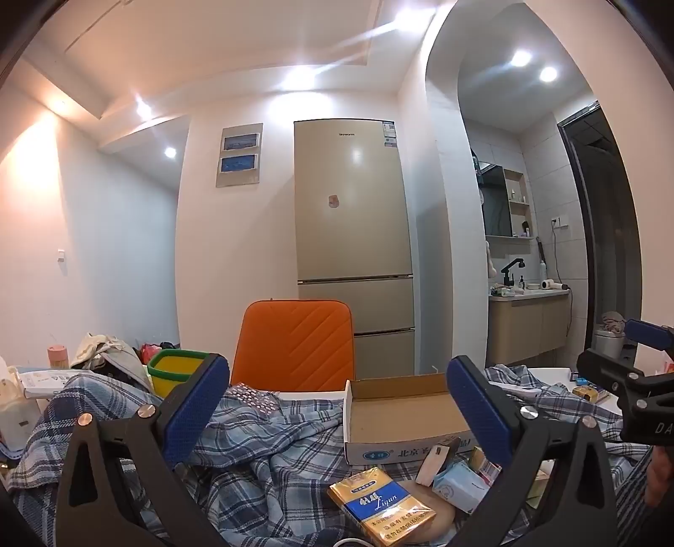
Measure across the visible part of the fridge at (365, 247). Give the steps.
Real span ≈ 51.2 cm
Endpoints: (297, 251), (409, 245)
Span in the image = √((409 - 297)² + (251 - 245)²) = 112 px
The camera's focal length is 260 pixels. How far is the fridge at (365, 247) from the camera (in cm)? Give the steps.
Distance from the camera = focal length · real span / span in the image = 260 · 51.2 / 112 = 118.9 cm
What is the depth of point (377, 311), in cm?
113.7
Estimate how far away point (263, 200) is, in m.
1.617
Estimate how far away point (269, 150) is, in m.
1.618
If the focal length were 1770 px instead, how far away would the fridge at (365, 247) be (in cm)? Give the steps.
Distance from the camera = focal length · real span / span in the image = 1770 · 51.2 / 112 = 809.1 cm
